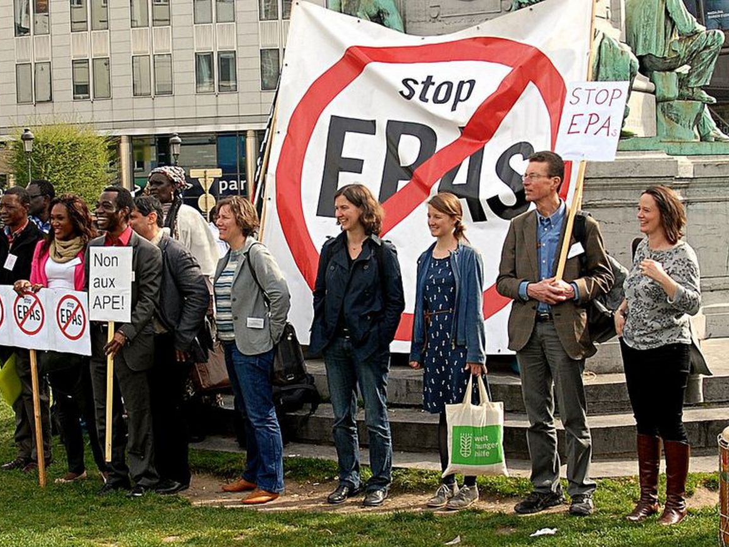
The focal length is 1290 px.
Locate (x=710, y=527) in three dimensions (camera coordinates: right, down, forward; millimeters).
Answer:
(1911, 1403, 7214)

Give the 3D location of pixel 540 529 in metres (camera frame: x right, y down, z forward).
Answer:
(0.99, 1.45, 7.35)

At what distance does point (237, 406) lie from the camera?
8935 millimetres

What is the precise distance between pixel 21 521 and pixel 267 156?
3.95m

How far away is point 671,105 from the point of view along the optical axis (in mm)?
11022

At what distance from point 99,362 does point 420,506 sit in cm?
245

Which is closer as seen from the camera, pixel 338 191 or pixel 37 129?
pixel 338 191

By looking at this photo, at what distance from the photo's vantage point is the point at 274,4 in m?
57.3

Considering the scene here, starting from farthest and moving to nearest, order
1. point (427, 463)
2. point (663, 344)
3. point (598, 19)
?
1. point (598, 19)
2. point (427, 463)
3. point (663, 344)

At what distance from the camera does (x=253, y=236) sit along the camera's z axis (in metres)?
8.88

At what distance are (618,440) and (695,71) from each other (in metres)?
3.83

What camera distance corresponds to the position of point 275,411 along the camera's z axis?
9.29 m

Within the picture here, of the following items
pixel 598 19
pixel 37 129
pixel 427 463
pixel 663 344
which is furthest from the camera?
pixel 37 129

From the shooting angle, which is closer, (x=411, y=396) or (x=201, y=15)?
(x=411, y=396)

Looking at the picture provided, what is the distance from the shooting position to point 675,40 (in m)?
11.0

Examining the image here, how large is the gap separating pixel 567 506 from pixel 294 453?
93.2 inches

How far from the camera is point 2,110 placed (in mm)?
60394

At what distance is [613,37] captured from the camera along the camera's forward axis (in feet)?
35.0

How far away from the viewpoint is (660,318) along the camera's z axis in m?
7.24

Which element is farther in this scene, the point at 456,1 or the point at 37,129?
the point at 37,129

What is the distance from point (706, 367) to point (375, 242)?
2.19 m

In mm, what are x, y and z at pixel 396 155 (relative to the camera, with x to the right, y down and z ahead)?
(253, -921, 10117)

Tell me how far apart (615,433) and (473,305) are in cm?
156
